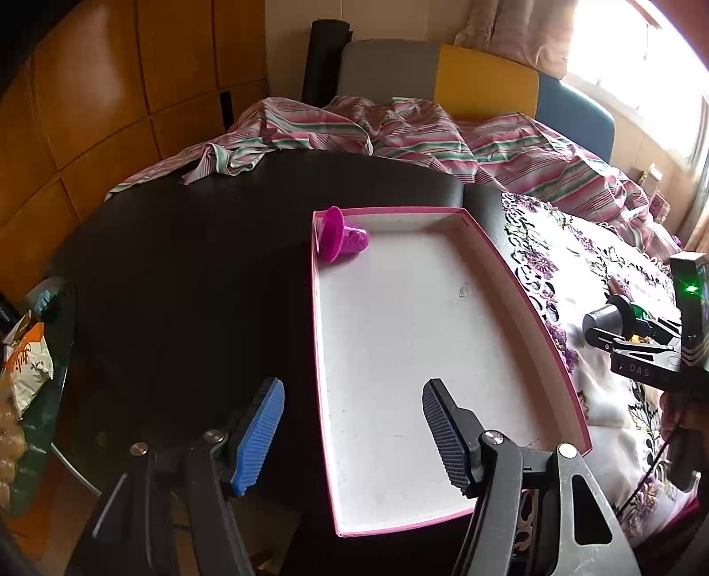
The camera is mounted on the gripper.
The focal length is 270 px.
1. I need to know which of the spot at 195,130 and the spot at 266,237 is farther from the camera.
The spot at 195,130.
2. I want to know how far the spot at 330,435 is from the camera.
~0.172 meters.
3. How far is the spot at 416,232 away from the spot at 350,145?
~0.382 meters.
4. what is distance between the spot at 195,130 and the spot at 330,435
~1.177 meters.
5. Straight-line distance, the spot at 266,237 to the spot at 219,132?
~1.012 meters.
